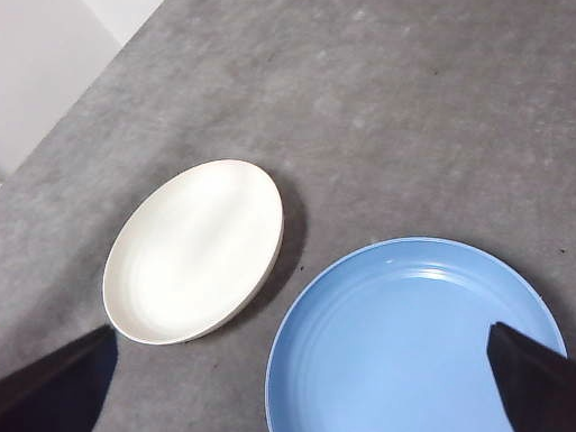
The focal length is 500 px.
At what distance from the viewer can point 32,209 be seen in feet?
2.269

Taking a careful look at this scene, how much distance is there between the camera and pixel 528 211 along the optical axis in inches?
15.00

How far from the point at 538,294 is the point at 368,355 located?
0.409ft

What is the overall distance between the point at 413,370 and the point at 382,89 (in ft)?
0.978

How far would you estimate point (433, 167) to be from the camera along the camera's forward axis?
0.441 metres

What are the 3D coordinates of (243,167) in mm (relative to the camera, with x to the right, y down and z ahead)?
(-45, -49, 514)

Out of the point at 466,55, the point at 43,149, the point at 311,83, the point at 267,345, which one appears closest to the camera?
the point at 267,345

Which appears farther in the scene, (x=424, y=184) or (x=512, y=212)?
(x=424, y=184)

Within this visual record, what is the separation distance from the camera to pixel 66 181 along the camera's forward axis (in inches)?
27.32

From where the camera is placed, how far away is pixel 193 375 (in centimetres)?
43.2

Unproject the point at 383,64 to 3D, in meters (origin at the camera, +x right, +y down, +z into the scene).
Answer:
(0.103, -0.164, 0.546)

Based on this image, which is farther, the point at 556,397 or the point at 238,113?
the point at 238,113

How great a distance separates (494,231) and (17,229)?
23.33 inches

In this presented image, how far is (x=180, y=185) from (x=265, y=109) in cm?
13.6

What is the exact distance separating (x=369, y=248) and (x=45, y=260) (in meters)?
0.419

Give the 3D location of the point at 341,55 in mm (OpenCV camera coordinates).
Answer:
(63, -186, 587)

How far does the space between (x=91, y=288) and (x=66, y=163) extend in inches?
9.66

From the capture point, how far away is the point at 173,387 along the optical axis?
43.3cm

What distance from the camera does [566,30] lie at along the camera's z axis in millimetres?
460

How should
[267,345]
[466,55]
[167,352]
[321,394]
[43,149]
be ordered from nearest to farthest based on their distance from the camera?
[321,394]
[267,345]
[167,352]
[466,55]
[43,149]

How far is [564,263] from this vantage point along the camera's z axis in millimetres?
348

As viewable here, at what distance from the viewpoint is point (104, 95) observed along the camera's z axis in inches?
30.93

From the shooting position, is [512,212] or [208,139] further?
[208,139]
